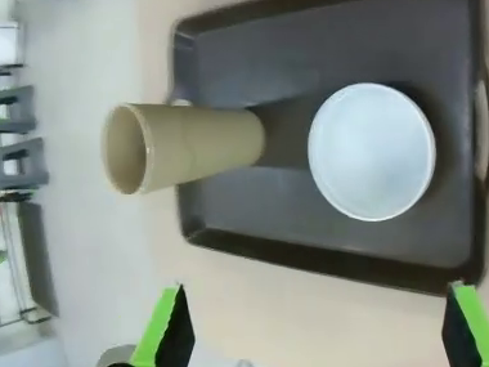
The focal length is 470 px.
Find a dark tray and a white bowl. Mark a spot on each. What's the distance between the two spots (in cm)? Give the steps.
Dark tray: at (402, 30), depth ≈ 40.9 cm
White bowl: at (371, 134), depth ≈ 41.3 cm
Difference in the image plane ≈ 10.0 cm
Depth difference = 41.3 − 40.9 = 0.4 cm
Distance = √(difference in the image plane² + depth difference²) = √(10.0² + 0.4²) = 10.0 cm
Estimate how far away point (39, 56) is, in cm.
292.8
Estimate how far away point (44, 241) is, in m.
3.216
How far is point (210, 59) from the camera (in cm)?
56.1
